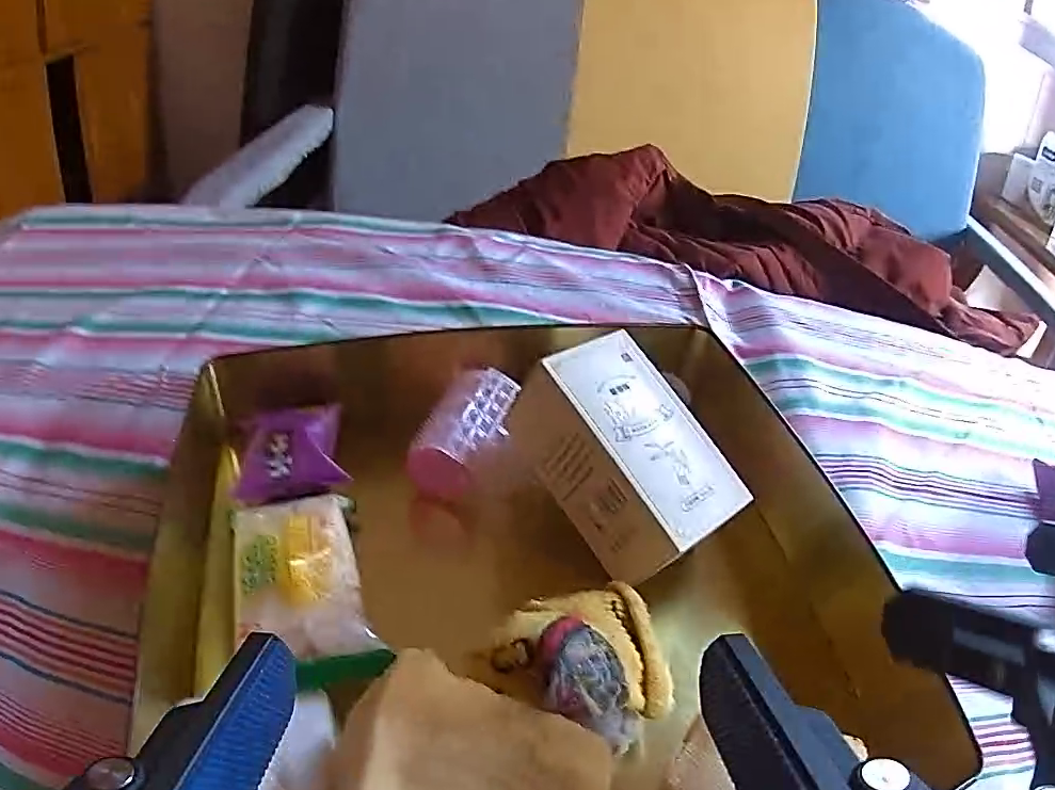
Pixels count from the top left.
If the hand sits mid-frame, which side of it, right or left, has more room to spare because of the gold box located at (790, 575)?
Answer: left
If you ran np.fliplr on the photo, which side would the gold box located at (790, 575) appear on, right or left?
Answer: left
